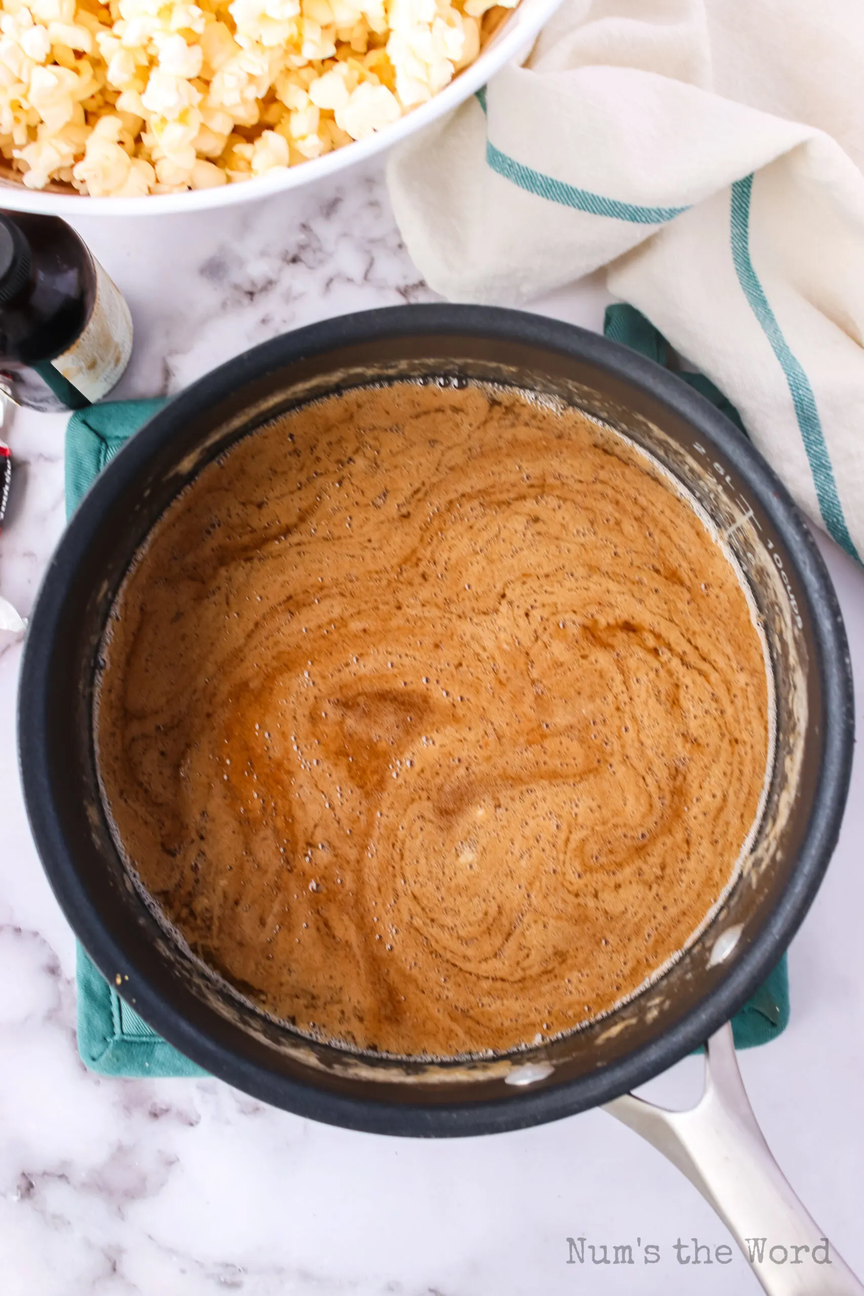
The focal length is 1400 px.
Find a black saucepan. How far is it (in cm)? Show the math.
Pixel: (771, 850)
Endpoints: (45, 870), (829, 584)
Span in pixels = √((829 - 45)² + (870 - 584)²) = 835 px
Real span ≈ 21.4 cm
Distance = focal length · real span / span in pixels = 1400 · 21.4 / 835 = 35.9 cm
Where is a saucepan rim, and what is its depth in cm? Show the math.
Pixel: (569, 1088)
Endpoints: (368, 1126), (524, 316)
Span in pixels = √((524 - 368)² + (1126 - 316)²) = 825 px
Real span ≈ 20.4 cm
Distance = focal length · real span / span in pixels = 1400 · 20.4 / 825 = 34.6 cm
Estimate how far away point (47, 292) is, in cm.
38.4
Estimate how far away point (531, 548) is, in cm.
40.1
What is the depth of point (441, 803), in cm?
40.0
